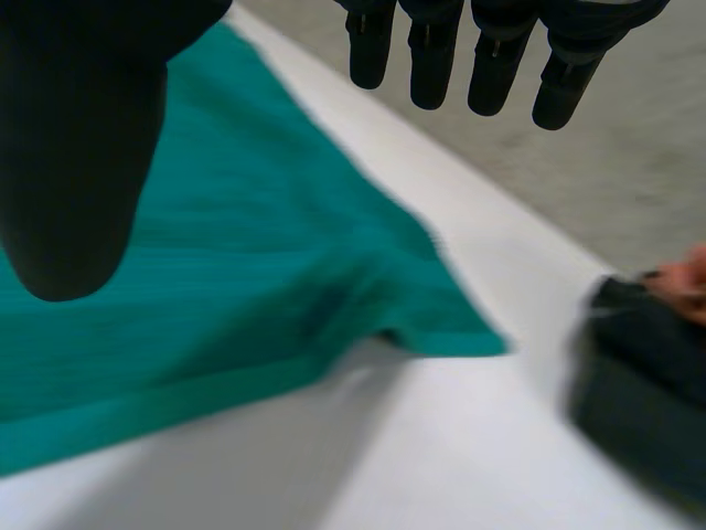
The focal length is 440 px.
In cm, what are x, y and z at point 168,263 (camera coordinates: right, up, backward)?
(-10.2, -0.1, -24.4)

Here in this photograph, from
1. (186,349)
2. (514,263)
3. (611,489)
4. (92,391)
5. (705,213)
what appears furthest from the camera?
(705,213)

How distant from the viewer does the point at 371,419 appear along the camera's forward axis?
23.2 cm

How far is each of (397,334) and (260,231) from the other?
0.388 ft

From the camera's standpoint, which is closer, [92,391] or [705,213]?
[92,391]

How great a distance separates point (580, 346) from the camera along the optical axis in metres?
0.404

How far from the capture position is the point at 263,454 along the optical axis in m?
0.190

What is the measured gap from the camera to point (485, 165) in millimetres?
708

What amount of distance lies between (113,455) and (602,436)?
0.948ft

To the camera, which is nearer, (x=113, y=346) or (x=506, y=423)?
(x=113, y=346)

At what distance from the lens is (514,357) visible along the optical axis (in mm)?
340

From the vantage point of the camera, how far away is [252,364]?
22.1cm

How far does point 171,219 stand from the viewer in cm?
27.2

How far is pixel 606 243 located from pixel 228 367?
0.639 m

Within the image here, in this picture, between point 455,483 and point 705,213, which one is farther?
point 705,213

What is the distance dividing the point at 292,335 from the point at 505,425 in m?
0.148

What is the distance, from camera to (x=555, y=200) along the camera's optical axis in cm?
67.4

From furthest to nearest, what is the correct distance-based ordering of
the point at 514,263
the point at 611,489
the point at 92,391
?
1. the point at 514,263
2. the point at 611,489
3. the point at 92,391

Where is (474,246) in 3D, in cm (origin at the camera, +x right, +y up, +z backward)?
(13.5, 1.6, -46.6)

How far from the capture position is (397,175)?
0.522 metres

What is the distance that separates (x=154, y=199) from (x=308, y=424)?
17.2 centimetres

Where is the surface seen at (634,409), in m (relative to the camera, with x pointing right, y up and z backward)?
(0.189, -0.098, -0.285)

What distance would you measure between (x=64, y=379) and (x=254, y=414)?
8.0 centimetres
